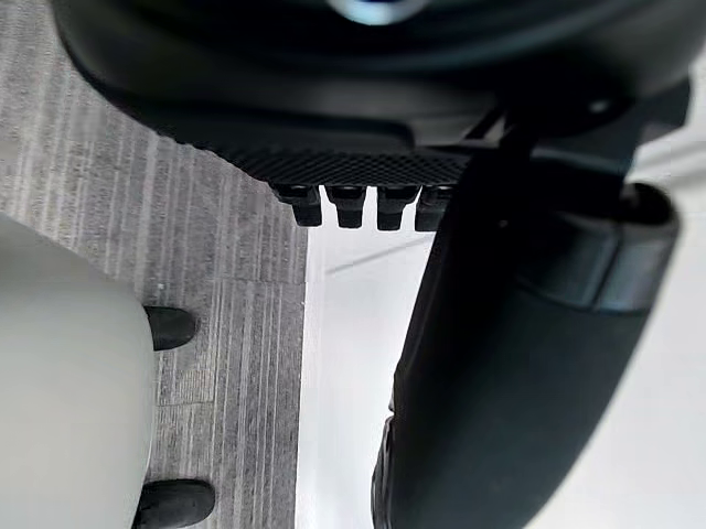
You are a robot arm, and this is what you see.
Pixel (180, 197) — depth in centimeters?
56.4 cm
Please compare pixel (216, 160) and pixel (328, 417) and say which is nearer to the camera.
Pixel (328, 417)
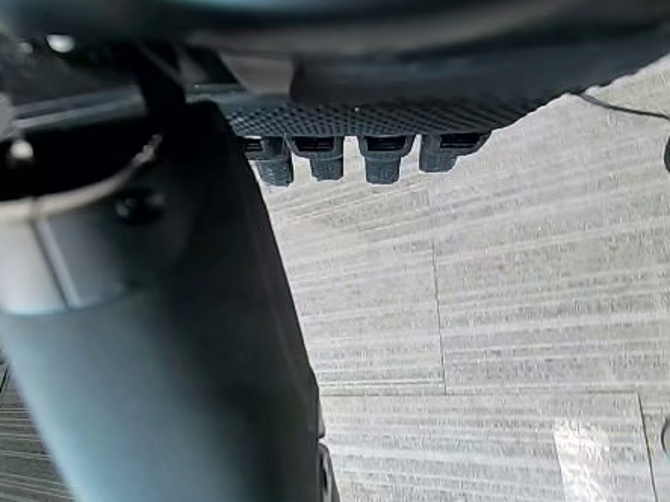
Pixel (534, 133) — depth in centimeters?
64.8 cm
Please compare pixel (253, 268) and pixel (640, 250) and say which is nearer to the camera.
Pixel (253, 268)
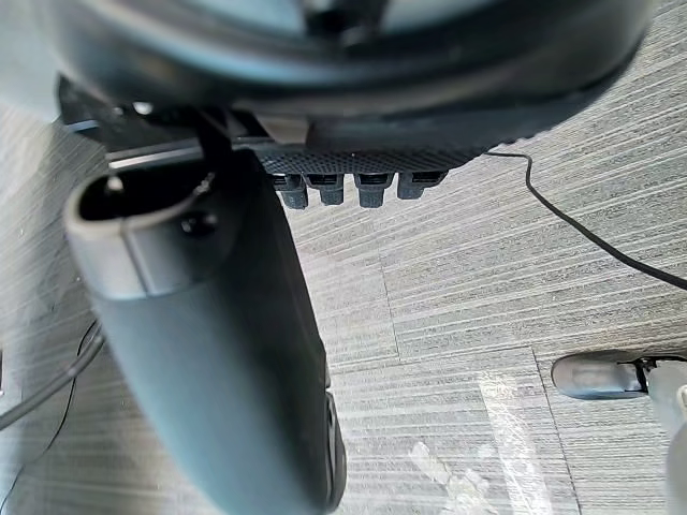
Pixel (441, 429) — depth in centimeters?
61.4 cm
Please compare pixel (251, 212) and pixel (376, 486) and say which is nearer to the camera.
Pixel (251, 212)
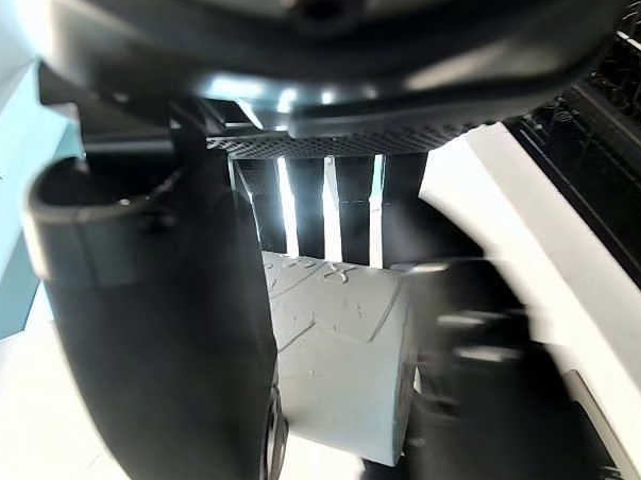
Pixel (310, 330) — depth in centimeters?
9.5 cm
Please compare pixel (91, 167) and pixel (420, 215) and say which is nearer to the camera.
Pixel (91, 167)
